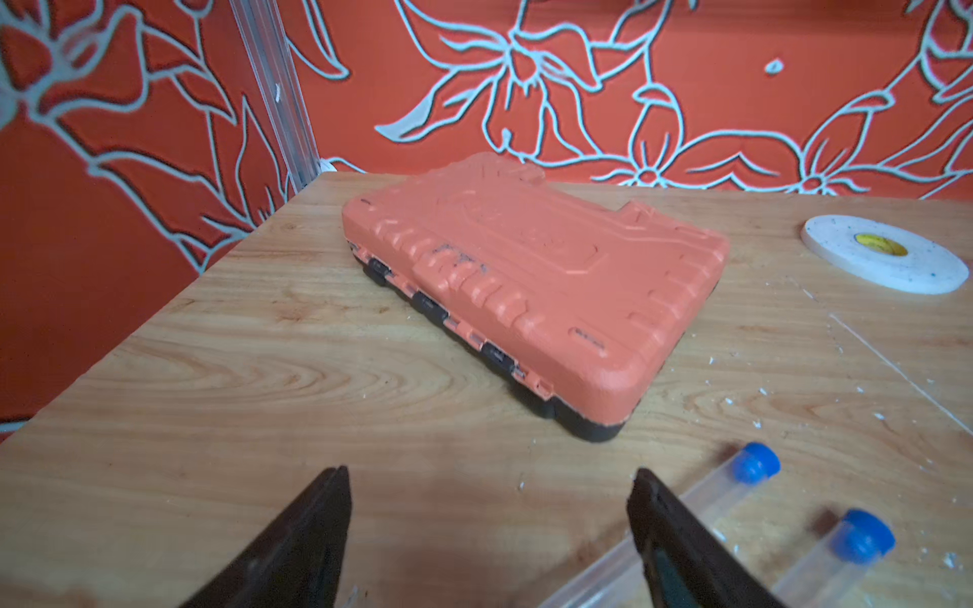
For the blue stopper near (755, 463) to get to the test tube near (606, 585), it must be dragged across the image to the left.
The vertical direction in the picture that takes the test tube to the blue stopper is up.
